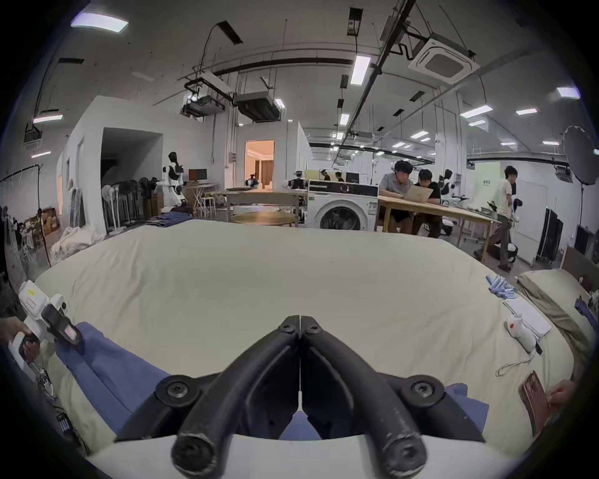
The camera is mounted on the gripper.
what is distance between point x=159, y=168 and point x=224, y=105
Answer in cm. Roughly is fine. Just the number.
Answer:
307
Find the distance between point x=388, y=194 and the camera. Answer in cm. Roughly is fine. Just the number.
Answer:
186
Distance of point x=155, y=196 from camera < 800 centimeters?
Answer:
yes
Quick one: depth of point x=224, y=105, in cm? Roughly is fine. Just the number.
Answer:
455
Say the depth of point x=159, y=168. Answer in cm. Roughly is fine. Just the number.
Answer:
354
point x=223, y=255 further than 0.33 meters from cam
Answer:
yes
